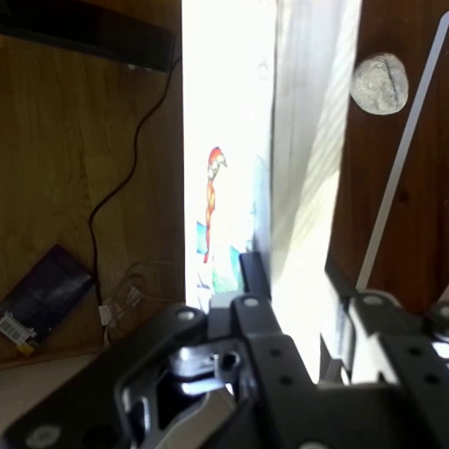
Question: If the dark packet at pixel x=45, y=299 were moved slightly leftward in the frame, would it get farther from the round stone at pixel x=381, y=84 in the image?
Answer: Yes

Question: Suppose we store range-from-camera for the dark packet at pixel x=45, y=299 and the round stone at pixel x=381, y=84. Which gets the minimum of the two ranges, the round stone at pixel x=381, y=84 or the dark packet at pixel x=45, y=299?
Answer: The round stone

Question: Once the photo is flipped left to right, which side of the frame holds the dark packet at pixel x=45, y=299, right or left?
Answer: Right

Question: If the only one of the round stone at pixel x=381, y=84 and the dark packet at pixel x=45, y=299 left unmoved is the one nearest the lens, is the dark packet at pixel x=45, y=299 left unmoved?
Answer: No

